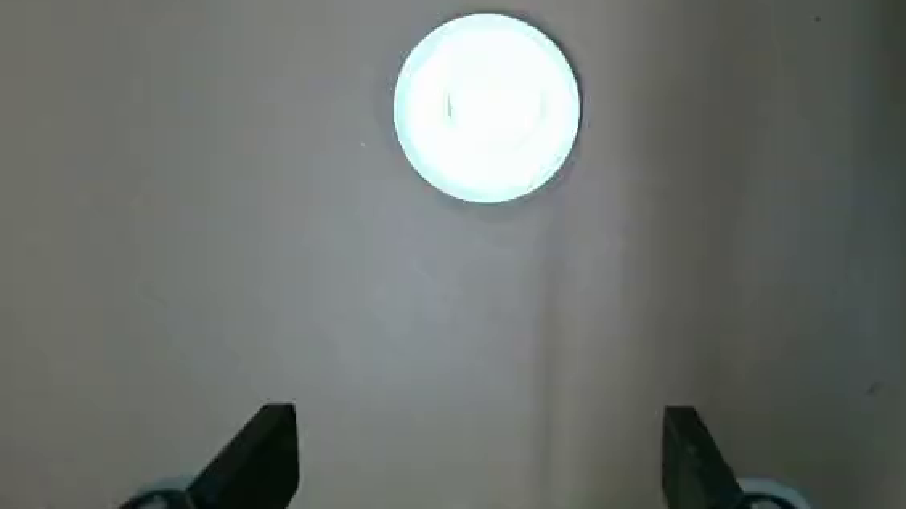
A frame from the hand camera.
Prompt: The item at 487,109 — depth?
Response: ~63.4 centimeters

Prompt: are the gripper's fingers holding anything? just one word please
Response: no

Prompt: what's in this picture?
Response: a glowing white disc on a plain greyish surface, with two dark gripper fingers poking in at the bottom.

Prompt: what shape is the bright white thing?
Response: round, like a disc

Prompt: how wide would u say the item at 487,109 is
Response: ~18.8 centimeters

